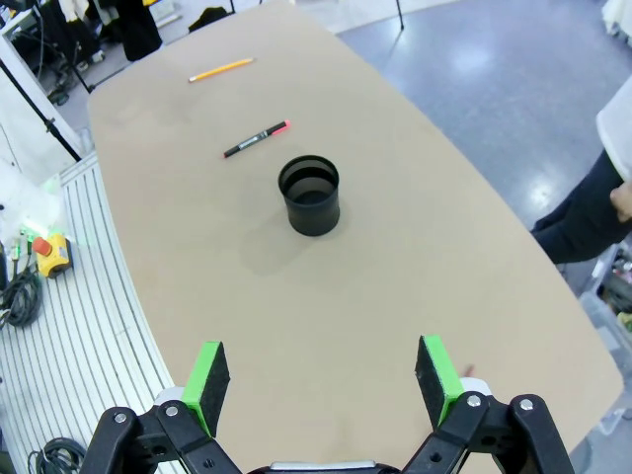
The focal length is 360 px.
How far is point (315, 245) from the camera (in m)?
0.55
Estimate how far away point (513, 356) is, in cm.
45.4
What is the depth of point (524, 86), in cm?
188.3
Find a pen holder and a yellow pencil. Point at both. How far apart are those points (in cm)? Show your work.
Pen holder: pixel (308, 180), depth ≈ 51.6 cm
Yellow pencil: pixel (244, 61), depth ≈ 72.2 cm
Offset in the image plane ≈ 35.1 cm
Depth offset = 72.2 − 51.6 = 20.6 cm
Straight-line distance = √(offset in the image plane² + depth offset²) = √(35.1² + 20.6²) = 40.7 cm
